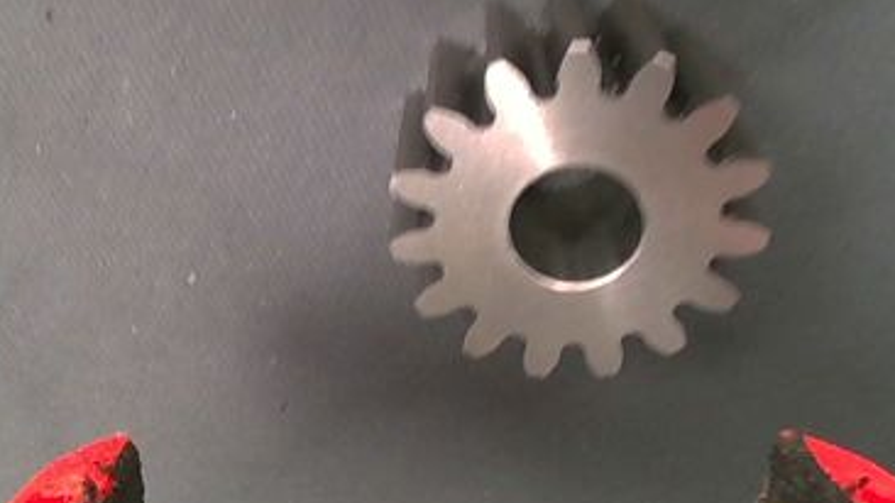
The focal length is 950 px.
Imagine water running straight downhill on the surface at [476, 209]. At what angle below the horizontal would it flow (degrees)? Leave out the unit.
3

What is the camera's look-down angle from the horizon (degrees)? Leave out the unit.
61

